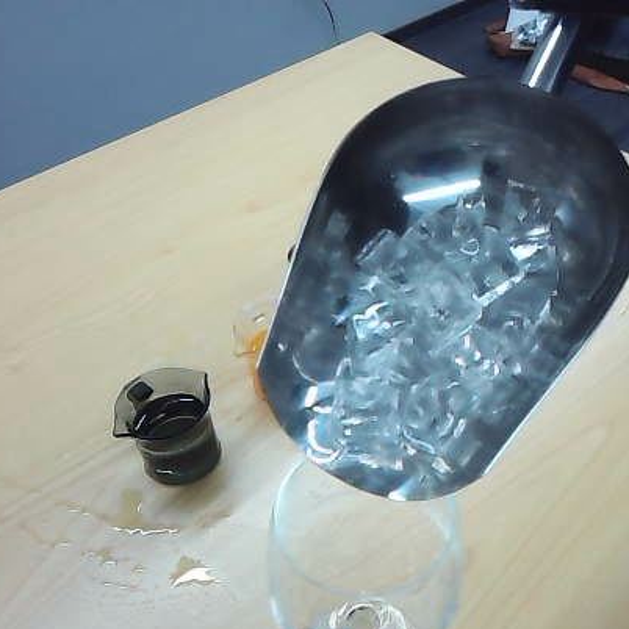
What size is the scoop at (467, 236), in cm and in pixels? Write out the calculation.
Actual size ≈ 16.5 cm
Endpoints: (306, 452), (566, 104)
Size in the image = sqrt((566 - 306)^2 + (452 - 104)^2) = 434 px
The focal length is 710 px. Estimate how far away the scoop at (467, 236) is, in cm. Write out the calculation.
Distance from the camera = focal length * actual size / size in the image = 710 * 16.5 / 434 = 27.0 cm
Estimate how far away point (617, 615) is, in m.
0.432
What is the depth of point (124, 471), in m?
0.493
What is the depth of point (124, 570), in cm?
44.6
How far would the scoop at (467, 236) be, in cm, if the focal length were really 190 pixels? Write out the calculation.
Distance from the camera = focal length * actual size / size in the image = 190 * 16.5 / 434 = 7.2 cm
